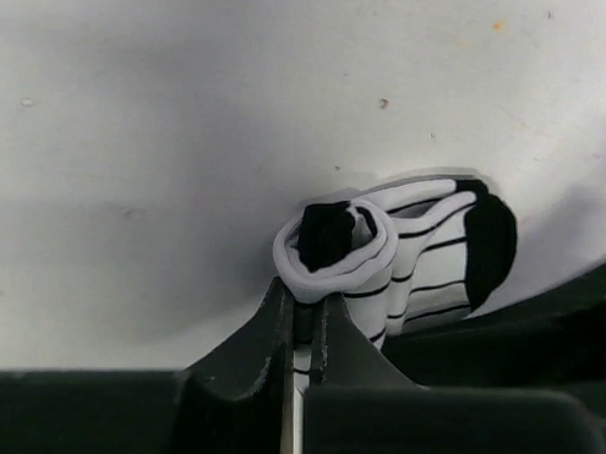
Q: For this image, determine the depth of point (448, 233). Answer in a sentence.
A: It's about 16.7cm away.
Q: Give me the depth of point (240, 11). Answer in a sentence.
A: The depth is 10.9cm.
Q: Point (222, 40) or point (278, 227): which one is nearer the camera? Answer in a sentence.
A: That would be point (222, 40).
